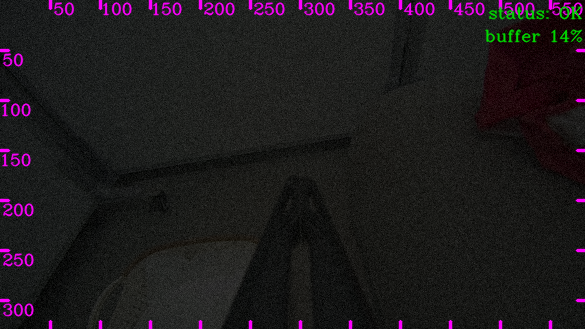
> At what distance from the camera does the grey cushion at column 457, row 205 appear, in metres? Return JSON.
{"answer_m": 0.199}
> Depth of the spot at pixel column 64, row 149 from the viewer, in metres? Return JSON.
{"answer_m": 0.622}
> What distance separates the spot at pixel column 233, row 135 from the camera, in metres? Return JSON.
{"answer_m": 0.696}
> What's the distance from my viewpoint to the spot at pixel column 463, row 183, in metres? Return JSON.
{"answer_m": 0.206}
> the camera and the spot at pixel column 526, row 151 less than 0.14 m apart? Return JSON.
{"answer": false}
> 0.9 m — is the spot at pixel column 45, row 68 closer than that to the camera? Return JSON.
{"answer": true}
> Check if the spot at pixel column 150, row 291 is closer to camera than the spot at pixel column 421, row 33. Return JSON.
{"answer": true}
